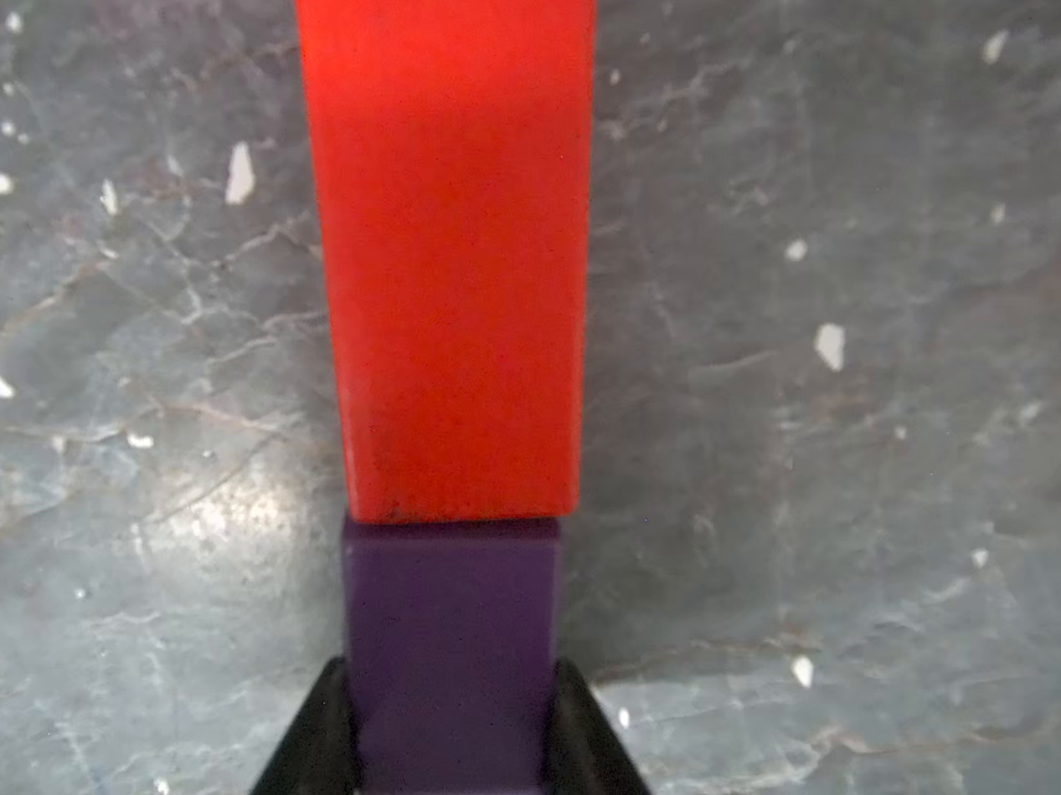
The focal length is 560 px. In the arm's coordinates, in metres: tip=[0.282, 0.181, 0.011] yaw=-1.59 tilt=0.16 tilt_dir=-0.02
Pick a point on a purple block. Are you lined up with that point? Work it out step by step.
Purple block: pixel (446, 586)
Spot straight below the gripper: (466, 683)
Offset right in the image ≈ -0.003 m
Offset up in the image ≈ 0.028 m
Image right, in the arm's axes = (cos(yaw), sin(yaw)) = (cos(-1.59), sin(-1.59)) = (-0.019, -1.000)
Image up, in the arm's axes = (-sin(yaw), cos(yaw)) = (1.000, -0.019)
Move = offset right × image right + offset up × image up = -0.003 × (-0.019, -1.000) + 0.028 × (1.000, -0.019) = (0.028, 0.002) m
Target = tip + move = (0.282, 0.181) + (0.028, 0.002) = (0.310, 0.183) m
Length of the move = √(0.028² + 0.002²) = 0.028 m
Lined up (within 0.02 m)? 0.028 ≥ 0.02, so no
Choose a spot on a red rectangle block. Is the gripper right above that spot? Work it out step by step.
Red rectangle block: pixel (457, 366)
Spot straight below the gripper: (466, 683)
Offset right in the image ≈ -0.002 m
Offset up in the image ≈ 0.056 m
Image right, in the arm's axes = (cos(yaw), sin(yaw)) = (cos(-1.59), sin(-1.59)) = (-0.019, -1.000)
Image up, in the arm's axes = (-sin(yaw), cos(yaw)) = (1.000, -0.019)
Move = offset right × image right + offset up × image up = -0.002 × (-0.019, -1.000) + 0.056 × (1.000, -0.019) = (0.056, 0.001) m
Target = tip + move = (0.282, 0.181) + (0.056, 0.001) = (0.338, 0.182) m
Length of the move = √(0.056² + 0.001²) = 0.056 m
Lined up (within 0.02 m)? 0.056 ≥ 0.02, so no
